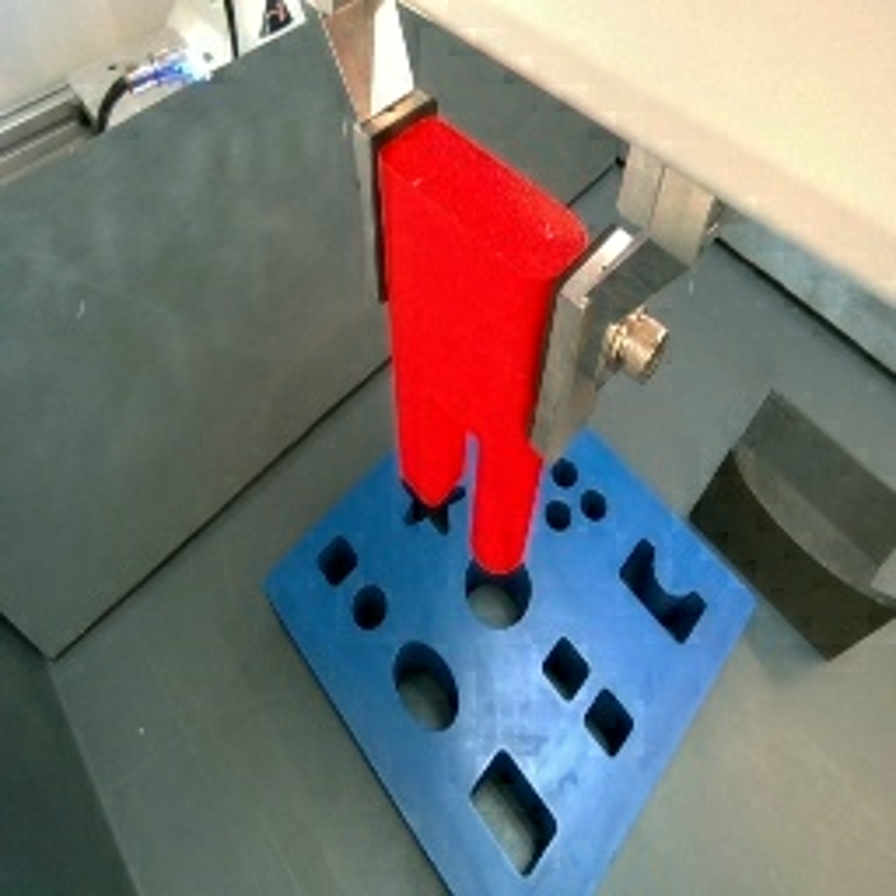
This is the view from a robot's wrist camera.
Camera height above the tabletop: 378 mm.
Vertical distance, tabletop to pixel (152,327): 93 mm.
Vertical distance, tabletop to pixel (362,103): 305 mm.
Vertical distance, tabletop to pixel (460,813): 49 mm.
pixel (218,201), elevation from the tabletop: 121 mm.
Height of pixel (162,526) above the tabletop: 19 mm.
